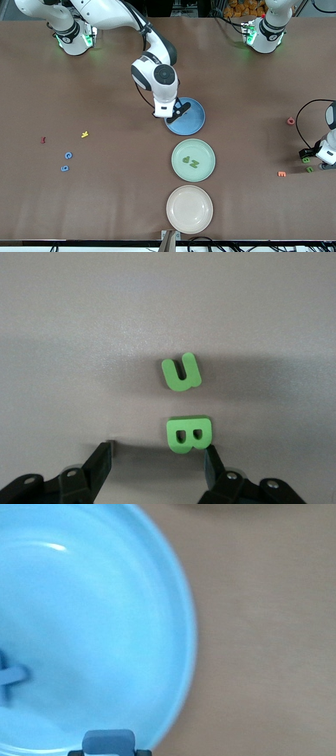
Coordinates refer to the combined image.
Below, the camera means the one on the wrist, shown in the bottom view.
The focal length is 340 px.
1. distance camera the point at (16, 526)
(A) 8 inches
(B) 5 inches
A
2. Checking: how far is the point at (151, 640) from my camera right now?
(A) 4 inches
(B) 8 inches
B
3. How much distance lies between the point at (4, 681) and the point at (307, 547), point to point?
(A) 8 inches
(B) 17 inches
A
4. depth of the point at (307, 547)
(A) 9 inches
(B) 5 inches
A
5. camera to the point at (4, 681) distance pls
(A) 5 inches
(B) 8 inches
B
